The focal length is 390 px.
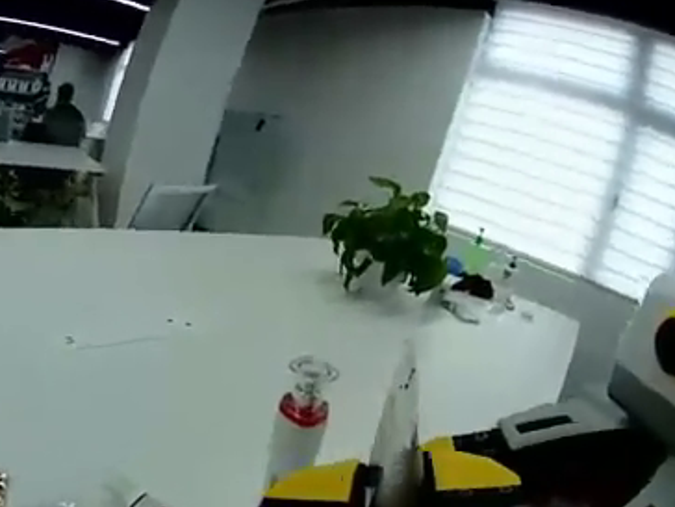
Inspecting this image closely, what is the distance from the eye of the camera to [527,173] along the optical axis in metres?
2.312

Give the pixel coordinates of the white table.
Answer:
(21, 348)

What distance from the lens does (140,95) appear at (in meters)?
2.464

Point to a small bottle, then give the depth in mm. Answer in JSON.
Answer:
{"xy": [299, 418], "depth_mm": 319}

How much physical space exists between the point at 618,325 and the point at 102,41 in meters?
7.804

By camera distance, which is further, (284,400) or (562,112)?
(562,112)

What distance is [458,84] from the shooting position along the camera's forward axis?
8.312 ft

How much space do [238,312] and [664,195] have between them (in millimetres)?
2457

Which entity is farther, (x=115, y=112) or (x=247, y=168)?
(x=247, y=168)

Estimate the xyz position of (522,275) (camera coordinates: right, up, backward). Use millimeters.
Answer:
(1173, -135, -2304)

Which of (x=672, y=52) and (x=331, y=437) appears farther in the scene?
(x=672, y=52)

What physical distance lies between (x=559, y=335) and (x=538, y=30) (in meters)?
2.216

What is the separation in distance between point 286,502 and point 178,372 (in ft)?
1.685

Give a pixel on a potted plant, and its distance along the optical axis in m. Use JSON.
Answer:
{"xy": [382, 240], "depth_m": 1.031}

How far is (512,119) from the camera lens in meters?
2.364

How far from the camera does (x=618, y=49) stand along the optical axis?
1.884 m

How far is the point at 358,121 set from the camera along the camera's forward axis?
9.802 ft

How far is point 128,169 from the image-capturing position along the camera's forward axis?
257.4 cm

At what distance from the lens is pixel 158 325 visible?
63.6 centimetres

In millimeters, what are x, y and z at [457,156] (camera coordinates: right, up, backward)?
(824, 684, -2598)
